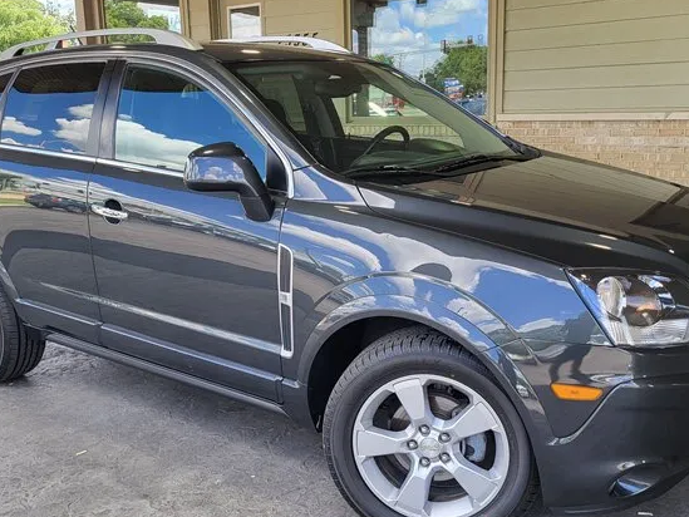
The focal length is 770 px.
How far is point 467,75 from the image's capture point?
308 inches

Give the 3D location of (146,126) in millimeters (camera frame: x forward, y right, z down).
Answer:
(3333, -843, -564)

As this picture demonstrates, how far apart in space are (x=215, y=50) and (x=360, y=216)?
3.96ft

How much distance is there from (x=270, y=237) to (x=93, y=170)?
1.07 metres

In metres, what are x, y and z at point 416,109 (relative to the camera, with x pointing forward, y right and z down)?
(3.87, 0.36, -0.74)

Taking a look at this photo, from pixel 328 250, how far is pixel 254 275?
356 mm

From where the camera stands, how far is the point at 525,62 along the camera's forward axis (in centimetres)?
724

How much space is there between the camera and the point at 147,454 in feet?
11.0

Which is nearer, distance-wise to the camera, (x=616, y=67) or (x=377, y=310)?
(x=377, y=310)

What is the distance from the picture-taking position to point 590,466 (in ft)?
7.39

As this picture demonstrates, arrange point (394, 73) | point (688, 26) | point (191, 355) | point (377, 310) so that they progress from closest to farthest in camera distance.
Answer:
1. point (377, 310)
2. point (191, 355)
3. point (394, 73)
4. point (688, 26)

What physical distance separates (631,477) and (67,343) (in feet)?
8.81

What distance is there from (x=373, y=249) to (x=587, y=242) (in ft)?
2.26

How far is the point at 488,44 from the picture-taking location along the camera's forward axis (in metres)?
7.48

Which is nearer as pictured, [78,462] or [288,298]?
[288,298]

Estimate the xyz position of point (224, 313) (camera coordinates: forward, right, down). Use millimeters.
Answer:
(3010, -465, 211)

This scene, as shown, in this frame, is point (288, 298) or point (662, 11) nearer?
point (288, 298)

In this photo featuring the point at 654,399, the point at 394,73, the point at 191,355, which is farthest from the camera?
the point at 394,73

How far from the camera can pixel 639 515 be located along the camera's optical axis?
2.73 metres

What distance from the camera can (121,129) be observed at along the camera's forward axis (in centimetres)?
340

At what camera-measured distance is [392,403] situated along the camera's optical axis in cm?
271

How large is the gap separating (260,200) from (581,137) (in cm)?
493

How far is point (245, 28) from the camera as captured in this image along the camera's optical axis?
9.93 m
